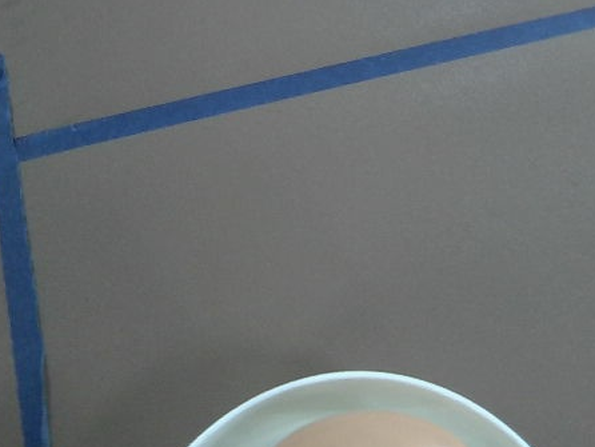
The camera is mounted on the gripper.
how far away is point x=283, y=194 from the camera in this shot
(Unit: mm)
229 millimetres.
What's the distance from my viewpoint to point x=71, y=243 in mm?
223 millimetres.
How much distance separates the camera from point x=135, y=166 in mm?
232 millimetres.
From the camera, how far is point x=344, y=262 in mm?
222 millimetres.
What's the distance from my viewpoint to point x=238, y=351 in mm?
213 millimetres.
Along the viewing direction, how far away is point x=414, y=238 in mm?
225 millimetres.
Estimate the distance from the camera to point x=306, y=272. (Unit: mm)
221 millimetres.
Say how far point x=283, y=194 is from point x=306, y=272. (Unit: mm)
31 millimetres.
